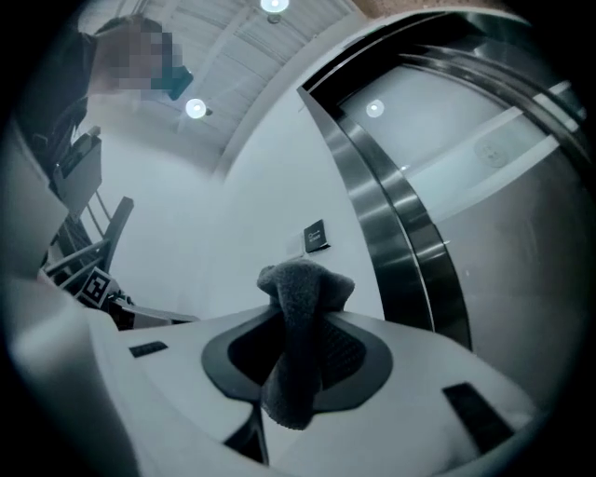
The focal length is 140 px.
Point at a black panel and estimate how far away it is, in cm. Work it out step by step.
Pixel: (317, 235)
Endpoints: (311, 224), (317, 250)
Apparent size = √((317 − 311)² + (250 − 224)²) = 27 px
Physical size ≈ 8.3 cm
Depth = focal length × physical size ÷ apparent size = 140 × 8.3 ÷ 27 = 43.0 cm
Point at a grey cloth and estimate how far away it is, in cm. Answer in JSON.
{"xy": [295, 326], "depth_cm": 8.6}
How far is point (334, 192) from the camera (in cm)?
40.8
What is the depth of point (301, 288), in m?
0.091
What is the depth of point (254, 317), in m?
0.076
